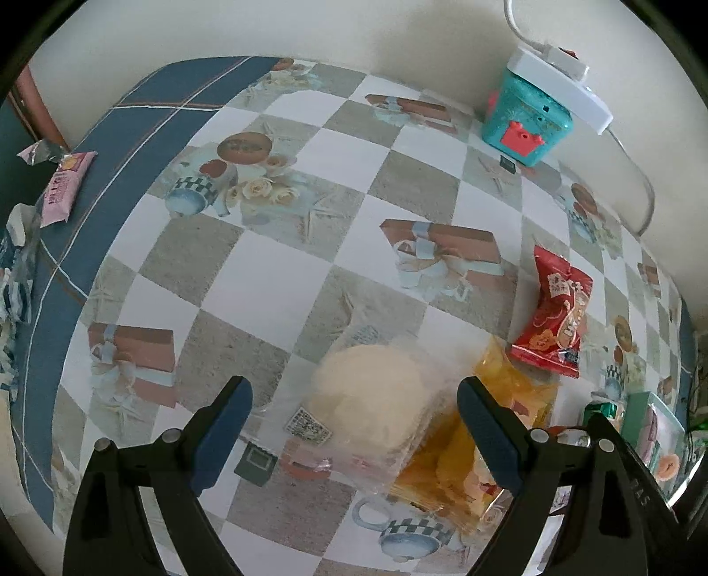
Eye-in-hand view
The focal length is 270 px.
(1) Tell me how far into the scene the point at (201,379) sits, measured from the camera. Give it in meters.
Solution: Approximately 0.141 meters.
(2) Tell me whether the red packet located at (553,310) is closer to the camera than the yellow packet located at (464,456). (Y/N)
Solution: N
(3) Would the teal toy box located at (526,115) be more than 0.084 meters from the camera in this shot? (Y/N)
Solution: Y
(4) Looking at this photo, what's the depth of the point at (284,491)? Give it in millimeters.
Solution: The camera is 129 millimeters from the point at (284,491).
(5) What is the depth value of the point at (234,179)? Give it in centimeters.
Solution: Estimated at 18.1 centimeters.
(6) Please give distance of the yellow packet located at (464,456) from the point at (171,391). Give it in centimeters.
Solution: Best guess: 17.3 centimeters.
